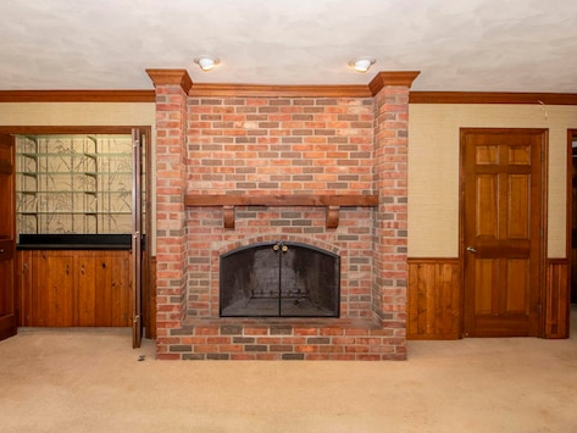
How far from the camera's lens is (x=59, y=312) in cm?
405

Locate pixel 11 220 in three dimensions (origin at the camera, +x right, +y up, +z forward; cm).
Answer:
(-271, -4, 373)

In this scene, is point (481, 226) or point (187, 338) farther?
point (481, 226)

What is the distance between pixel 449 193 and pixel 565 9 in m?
1.84

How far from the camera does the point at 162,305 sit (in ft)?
10.8

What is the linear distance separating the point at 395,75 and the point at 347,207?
120cm

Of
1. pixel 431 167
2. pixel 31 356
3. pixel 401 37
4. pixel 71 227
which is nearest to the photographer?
pixel 401 37

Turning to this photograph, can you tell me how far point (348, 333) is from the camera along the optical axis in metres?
3.37

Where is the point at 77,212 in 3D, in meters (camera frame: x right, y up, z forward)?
(-2.56, 0.04, 4.66)

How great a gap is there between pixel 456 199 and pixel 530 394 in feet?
5.77

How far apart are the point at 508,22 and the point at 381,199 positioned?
59.7 inches

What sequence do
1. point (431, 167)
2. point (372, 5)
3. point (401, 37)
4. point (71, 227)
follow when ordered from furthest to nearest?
point (71, 227)
point (431, 167)
point (401, 37)
point (372, 5)

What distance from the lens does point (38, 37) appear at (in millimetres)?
2510

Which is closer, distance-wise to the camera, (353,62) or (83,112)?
(353,62)

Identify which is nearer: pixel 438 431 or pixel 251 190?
pixel 438 431

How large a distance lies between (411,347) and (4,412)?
10.4 feet

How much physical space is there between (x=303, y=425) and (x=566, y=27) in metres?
2.89

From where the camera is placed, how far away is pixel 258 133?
3.64 metres

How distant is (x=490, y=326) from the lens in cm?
395

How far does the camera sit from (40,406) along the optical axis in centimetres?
244

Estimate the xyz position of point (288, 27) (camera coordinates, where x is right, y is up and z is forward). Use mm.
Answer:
(-4, 1161, 2443)

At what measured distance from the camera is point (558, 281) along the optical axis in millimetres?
4019

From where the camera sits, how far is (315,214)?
370cm
